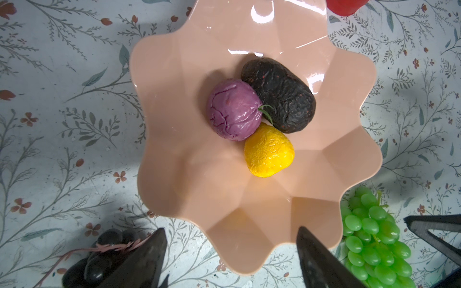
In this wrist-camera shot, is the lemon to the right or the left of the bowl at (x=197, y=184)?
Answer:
right
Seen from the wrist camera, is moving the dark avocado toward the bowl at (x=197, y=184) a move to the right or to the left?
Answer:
left
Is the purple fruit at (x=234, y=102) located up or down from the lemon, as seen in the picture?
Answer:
up
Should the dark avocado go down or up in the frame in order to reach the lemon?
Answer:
down
